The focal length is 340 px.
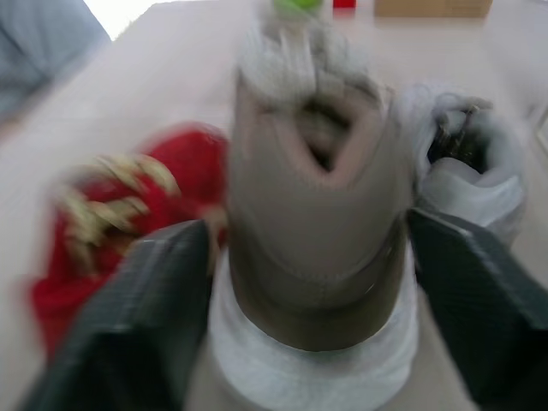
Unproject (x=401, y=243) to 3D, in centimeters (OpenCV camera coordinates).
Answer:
(3.4, 1.1, 9.1)

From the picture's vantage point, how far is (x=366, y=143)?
93 mm

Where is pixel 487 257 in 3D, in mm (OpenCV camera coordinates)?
(41, 10, 65)

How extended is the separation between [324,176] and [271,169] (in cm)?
1.3

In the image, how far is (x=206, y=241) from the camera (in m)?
0.090

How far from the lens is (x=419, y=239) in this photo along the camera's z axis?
88 mm

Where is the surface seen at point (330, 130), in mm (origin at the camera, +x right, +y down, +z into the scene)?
(17, -22, 101)

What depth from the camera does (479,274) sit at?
65 mm

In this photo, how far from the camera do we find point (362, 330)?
0.088 meters

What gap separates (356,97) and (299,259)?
0.052 m

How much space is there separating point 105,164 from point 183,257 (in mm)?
86

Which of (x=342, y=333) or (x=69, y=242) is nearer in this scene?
(x=342, y=333)

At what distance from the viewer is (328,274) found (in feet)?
0.261

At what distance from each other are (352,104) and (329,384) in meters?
0.078

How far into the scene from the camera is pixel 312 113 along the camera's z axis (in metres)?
0.102

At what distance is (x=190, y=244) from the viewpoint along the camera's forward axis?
80 mm

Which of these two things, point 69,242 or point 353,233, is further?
point 69,242

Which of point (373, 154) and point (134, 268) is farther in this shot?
point (373, 154)

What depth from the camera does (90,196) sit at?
5.10 inches

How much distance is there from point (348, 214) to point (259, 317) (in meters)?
0.038
